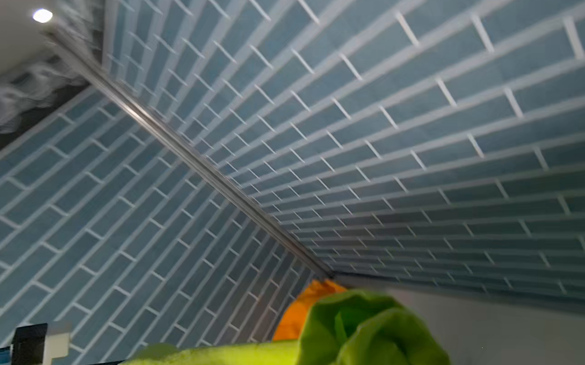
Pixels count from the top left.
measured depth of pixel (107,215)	31.2in
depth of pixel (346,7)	13.0in
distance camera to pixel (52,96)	30.2in
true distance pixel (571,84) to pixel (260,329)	36.8in
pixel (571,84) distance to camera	9.7in
